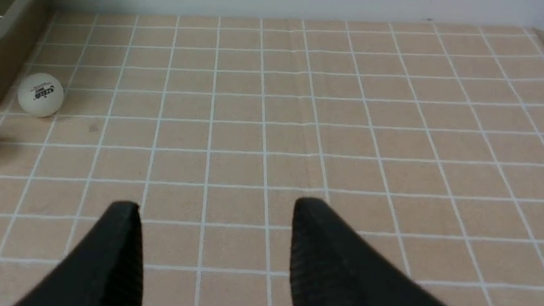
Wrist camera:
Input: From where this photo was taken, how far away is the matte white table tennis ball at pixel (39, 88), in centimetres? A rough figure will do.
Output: Approx. 51 cm
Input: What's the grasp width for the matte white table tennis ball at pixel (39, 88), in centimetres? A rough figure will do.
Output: Approx. 4 cm
